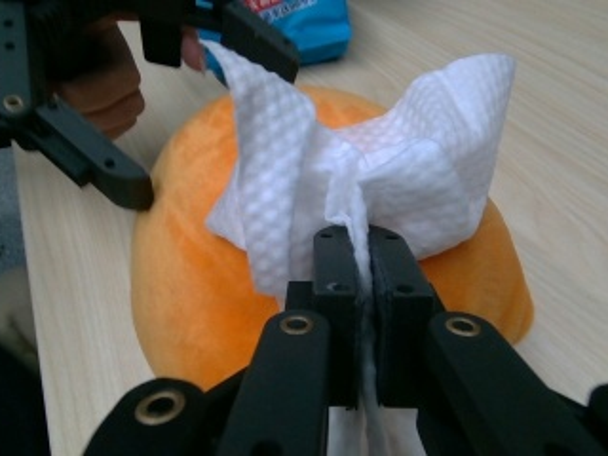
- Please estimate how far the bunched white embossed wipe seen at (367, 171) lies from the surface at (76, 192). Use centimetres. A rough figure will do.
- 23 cm
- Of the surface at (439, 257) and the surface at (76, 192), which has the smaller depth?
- The surface at (439, 257)
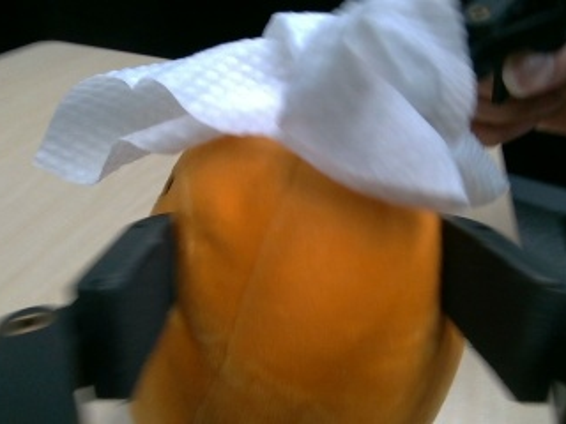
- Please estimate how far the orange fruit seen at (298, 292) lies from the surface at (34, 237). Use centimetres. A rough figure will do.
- 23 cm
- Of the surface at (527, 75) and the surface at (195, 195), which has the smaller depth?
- The surface at (195, 195)
